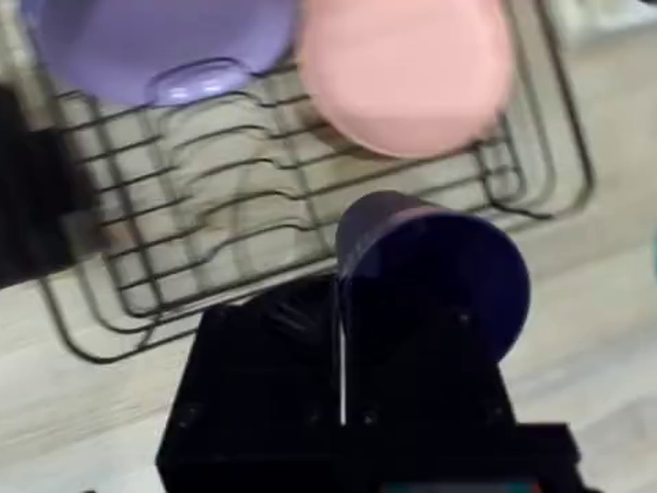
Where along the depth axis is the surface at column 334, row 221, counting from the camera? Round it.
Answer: 45 cm or so.
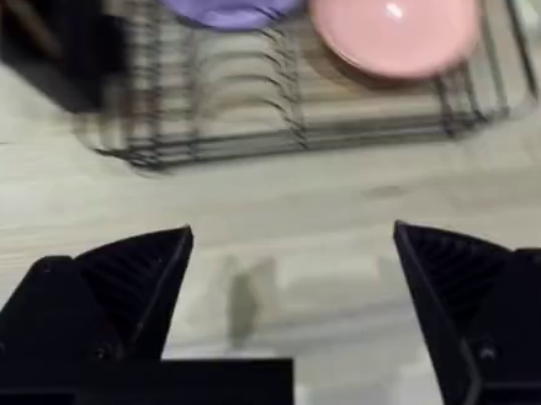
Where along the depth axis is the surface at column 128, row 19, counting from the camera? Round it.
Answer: 51 cm or so.
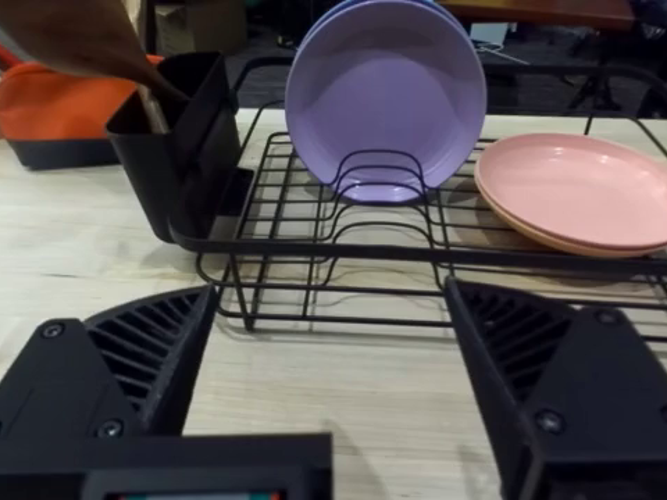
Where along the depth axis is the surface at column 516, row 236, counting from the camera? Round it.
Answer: 45 cm or so.
